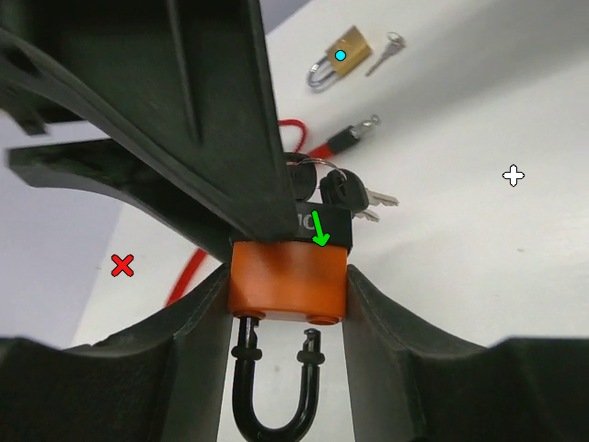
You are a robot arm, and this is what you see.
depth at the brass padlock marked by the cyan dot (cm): 35.7
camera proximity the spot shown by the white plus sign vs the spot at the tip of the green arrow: spot at the tip of the green arrow
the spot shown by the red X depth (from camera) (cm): 55.5
